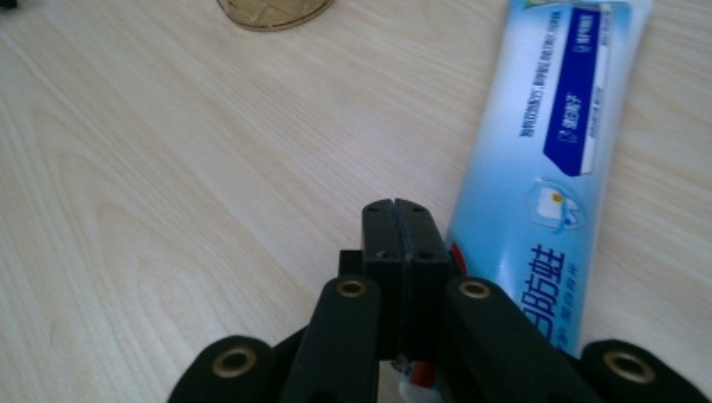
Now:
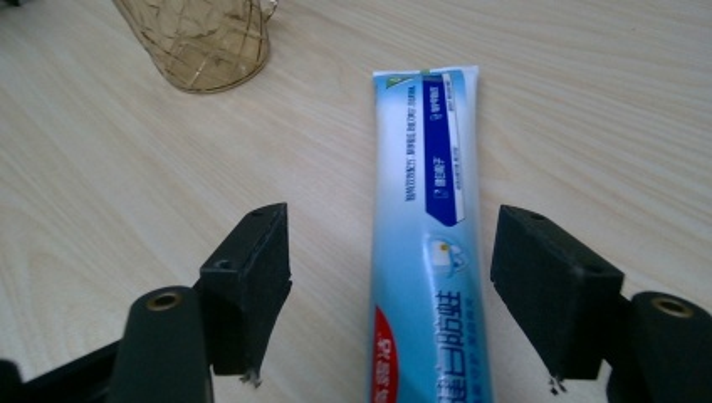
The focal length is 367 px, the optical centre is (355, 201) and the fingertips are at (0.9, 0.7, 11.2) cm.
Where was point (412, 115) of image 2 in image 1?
[550, 42]
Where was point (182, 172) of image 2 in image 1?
[251, 117]
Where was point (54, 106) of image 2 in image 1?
[110, 48]
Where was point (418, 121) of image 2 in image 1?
[556, 51]
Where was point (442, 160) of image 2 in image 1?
[578, 99]
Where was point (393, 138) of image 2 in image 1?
[519, 65]
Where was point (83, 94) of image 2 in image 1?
[138, 35]
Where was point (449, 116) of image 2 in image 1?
[599, 51]
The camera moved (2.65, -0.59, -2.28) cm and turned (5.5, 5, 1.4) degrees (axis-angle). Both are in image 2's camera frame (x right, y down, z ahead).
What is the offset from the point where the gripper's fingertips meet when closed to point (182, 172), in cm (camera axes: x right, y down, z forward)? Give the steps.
Match in image 1: (251, 117)
Lens distortion: small
With the camera's turn undone = (251, 117) rotated by (-5.5, -5, -1.4) degrees = (216, 154)
Shift in x = 216 − 182 = 34 px
Pixels from centre = 216 − 355 = -139 px
Depth = (focal length × move right − pixels from centre × move ahead) / shift = (367 × 2.65 − (-139) × (-2.28)) / 34 = (972.55 − 316.92) / 34 = 655.63 / 34 = 19.3 cm
Right of the camera = (x − centre x) × depth / focal length = (182 − 355) × 19.3 / 367 = -9.1 cm
Down from the camera = (y − centre y) × depth / focal length = (172 − 201) × 19.3 / 367 = -1.5 cm
Offset = (right, down, depth) − fingertips = (-9.1, -1.5, 19.3) − (0.9, 0.7, 11.2) = (-10.0, -2.2, 8.1) cm
Between the fingers? no
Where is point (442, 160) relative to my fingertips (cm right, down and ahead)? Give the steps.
Match in image 1: (578, 99)
Lens distortion: small
With the camera's turn undone = (578, 99) rotated by (-5.5, -5, -1.4) degrees = (530, 135)
Shift in x = 530 − 442 = 88 px
Pixels from centre = 530 − 355 = 175 px
Depth = (focal length × move right − pixels from centre × move ahead) / shift = (367 × 2.65 − 175 × (-2.28)) / 88 = (972.55 − (-399)) / 88 = 1371.55 / 88 = 15.6 cm
Right of the camera = (x − centre x) × depth / focal length = (442 − 355) × 15.6 / 367 = 3.7 cm
Down from the camera = (y − centre y) × depth / focal length = (160 − 201) × 15.6 / 367 = -1.7 cm
Offset = (right, down, depth) − fingertips = (3.7, -1.7, 15.6) − (0.9, 0.7, 11.2) = (2.8, -2.4, 4.4) cm
Between the fingers? no
